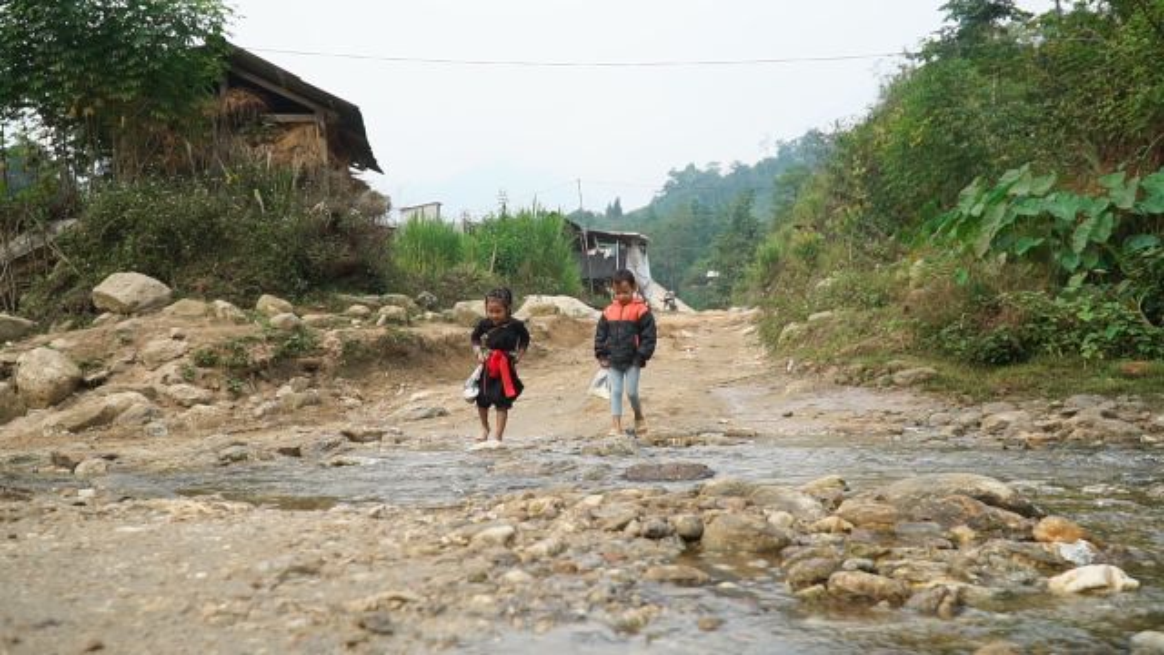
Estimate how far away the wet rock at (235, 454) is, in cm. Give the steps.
Opposite edges: (216, 457), (249, 451)
Real size ≈ 27.1 cm
Apparent size = √((249 − 216)² + (457 − 451)²) = 34 px
Focal length ≈ 830 px
Depth = focal length × real size ÷ apparent size = 830 × 27.1 ÷ 34 = 661.6 cm
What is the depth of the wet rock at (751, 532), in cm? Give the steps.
Opposite edges: (701, 536), (790, 540)
Real size ≈ 36.2 cm
Apparent size = √((790 − 701)² + (540 − 536)²) = 89 px
Depth = focal length × real size ÷ apparent size = 830 × 36.2 ÷ 89 = 337.6 cm
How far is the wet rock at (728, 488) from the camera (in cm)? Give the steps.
Opposite edges: (700, 486), (755, 488)
Real size ≈ 28.0 cm
Apparent size = √((755 − 700)² + (488 − 486)²) = 55 px
Depth = focal length × real size ÷ apparent size = 830 × 28.0 ÷ 55 = 422.5 cm
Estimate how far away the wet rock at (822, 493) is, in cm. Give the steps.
Opposite edges: (806, 483), (839, 505)
Real size ≈ 20.6 cm
Apparent size = √((839 − 806)² + (505 − 483)²) = 40 px
Depth = focal length × real size ÷ apparent size = 830 × 20.6 ÷ 40 = 427.4 cm
